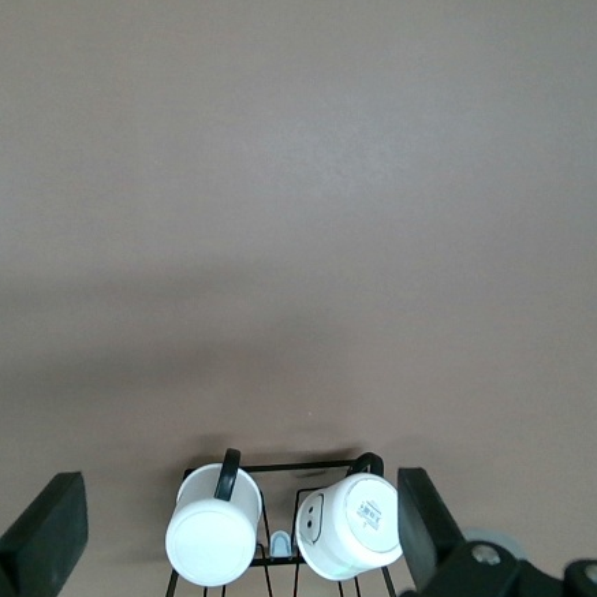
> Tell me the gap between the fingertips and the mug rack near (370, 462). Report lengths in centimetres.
About 44.7 centimetres.
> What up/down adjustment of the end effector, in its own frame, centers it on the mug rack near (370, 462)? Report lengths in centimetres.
Down by 17.9 centimetres.
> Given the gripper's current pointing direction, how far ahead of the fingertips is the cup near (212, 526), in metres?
About 0.310 metres.
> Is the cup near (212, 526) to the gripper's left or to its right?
Left.
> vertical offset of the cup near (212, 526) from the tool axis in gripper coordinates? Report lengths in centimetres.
Down by 20.4 centimetres.
